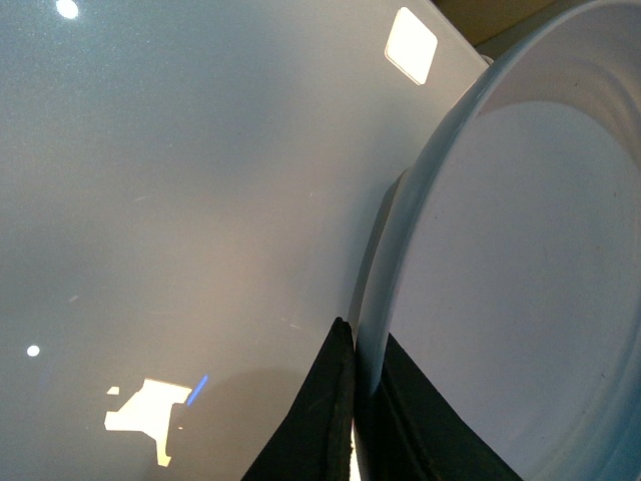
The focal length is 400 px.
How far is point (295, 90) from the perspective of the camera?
42.7 cm

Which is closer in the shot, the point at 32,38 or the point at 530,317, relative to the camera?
the point at 530,317

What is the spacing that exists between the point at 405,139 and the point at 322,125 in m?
0.117

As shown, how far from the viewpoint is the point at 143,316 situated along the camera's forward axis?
339 mm

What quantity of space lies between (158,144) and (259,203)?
0.107 m

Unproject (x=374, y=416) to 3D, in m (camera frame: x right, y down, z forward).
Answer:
(0.011, 0.034, 0.079)

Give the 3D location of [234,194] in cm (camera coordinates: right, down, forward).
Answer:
(-8.3, -4.9, 38.7)

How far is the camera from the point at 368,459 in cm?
8.4

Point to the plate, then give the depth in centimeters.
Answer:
(521, 261), 14.4 centimeters

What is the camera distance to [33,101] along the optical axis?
0.302 metres

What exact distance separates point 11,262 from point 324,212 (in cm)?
27.6

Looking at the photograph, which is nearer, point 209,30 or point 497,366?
point 497,366

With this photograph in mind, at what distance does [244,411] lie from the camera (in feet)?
1.247

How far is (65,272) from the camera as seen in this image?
31.1 cm

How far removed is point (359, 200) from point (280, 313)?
155 millimetres

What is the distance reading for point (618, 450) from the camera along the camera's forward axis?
0.174 meters

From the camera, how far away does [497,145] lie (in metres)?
0.126

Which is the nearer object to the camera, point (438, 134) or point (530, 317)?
point (438, 134)
